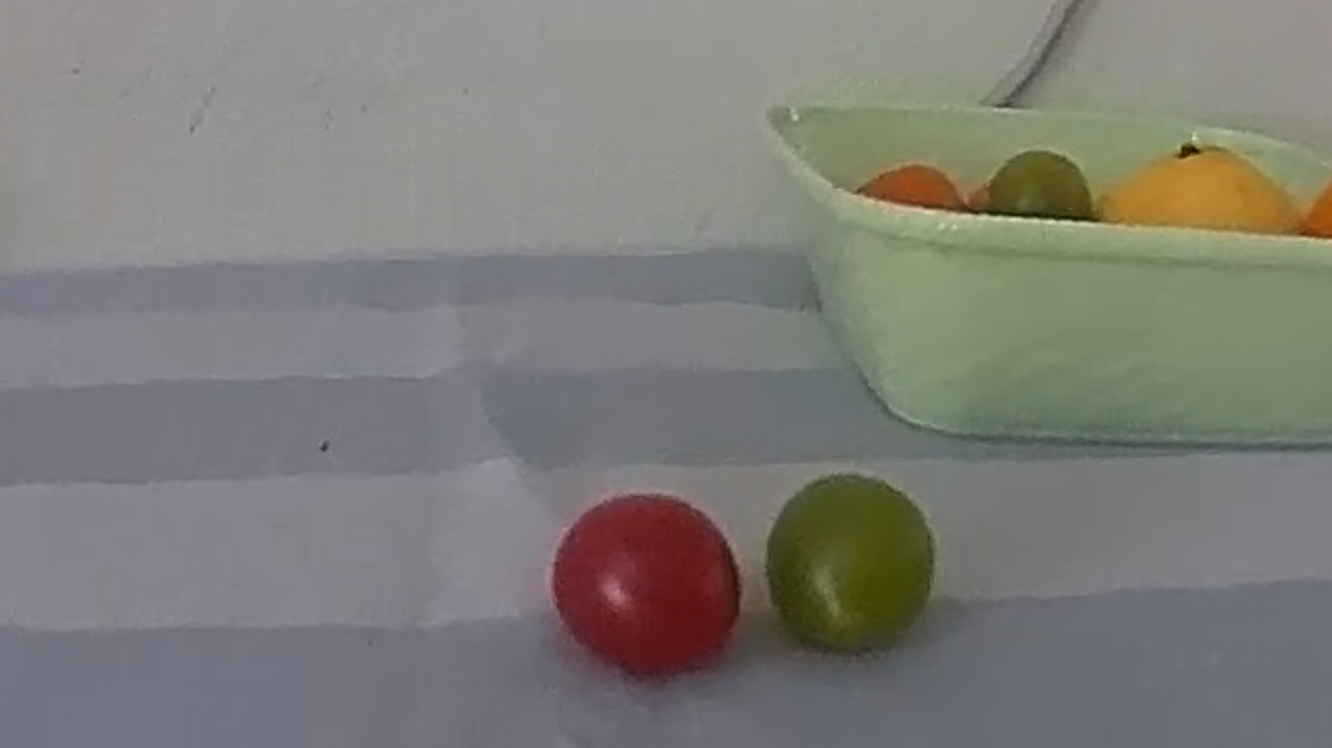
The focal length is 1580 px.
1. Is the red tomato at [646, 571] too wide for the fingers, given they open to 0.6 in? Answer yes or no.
Yes
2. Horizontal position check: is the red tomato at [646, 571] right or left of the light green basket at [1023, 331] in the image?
Left
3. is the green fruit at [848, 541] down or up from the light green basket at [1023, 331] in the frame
Down
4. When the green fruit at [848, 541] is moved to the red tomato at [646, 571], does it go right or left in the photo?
Left
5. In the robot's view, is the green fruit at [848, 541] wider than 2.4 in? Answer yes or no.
No
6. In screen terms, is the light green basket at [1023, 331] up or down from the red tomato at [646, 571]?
Up
